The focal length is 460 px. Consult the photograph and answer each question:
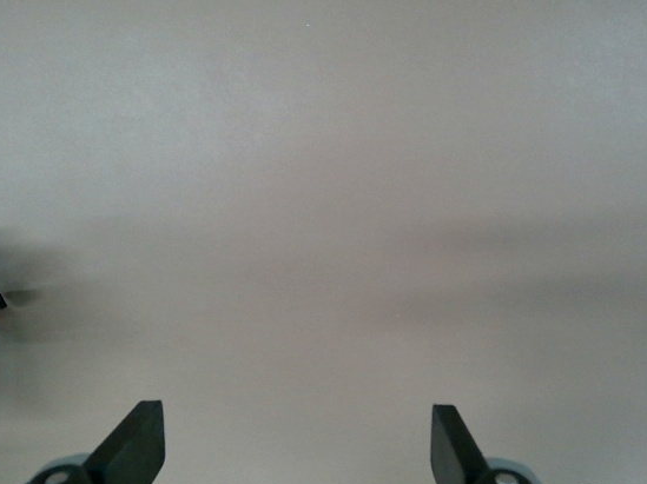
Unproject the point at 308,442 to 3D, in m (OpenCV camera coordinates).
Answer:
(-0.020, 0.264, 0.597)

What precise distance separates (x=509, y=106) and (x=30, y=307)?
0.629 m

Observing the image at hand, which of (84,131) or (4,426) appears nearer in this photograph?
(84,131)

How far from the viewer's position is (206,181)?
53.3 cm

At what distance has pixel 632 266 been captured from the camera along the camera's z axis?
523mm

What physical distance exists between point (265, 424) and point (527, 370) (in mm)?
341

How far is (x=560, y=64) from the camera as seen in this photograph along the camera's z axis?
0.482 m

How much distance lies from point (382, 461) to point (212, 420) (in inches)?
9.06

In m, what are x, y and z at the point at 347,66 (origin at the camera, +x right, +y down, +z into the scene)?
(0.026, -0.191, 0.497)

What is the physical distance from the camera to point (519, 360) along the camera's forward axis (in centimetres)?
55.5

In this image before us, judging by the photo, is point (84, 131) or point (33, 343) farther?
point (33, 343)

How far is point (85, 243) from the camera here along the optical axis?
0.559m

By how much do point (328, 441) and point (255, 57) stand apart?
481 millimetres

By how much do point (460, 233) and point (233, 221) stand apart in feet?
0.871

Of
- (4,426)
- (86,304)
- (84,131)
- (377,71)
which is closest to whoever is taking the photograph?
(377,71)

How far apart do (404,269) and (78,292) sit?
406 mm

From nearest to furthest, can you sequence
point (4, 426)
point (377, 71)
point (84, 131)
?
point (377, 71) → point (84, 131) → point (4, 426)

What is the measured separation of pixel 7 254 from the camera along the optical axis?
0.568m

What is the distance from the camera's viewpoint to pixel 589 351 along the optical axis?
0.548 metres

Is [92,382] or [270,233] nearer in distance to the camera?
[270,233]

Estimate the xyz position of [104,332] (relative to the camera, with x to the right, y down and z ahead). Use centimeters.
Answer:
(-28.0, 11.6, 58.3)

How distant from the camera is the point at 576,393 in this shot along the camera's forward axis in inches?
22.05

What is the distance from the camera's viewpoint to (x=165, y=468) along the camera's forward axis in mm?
619
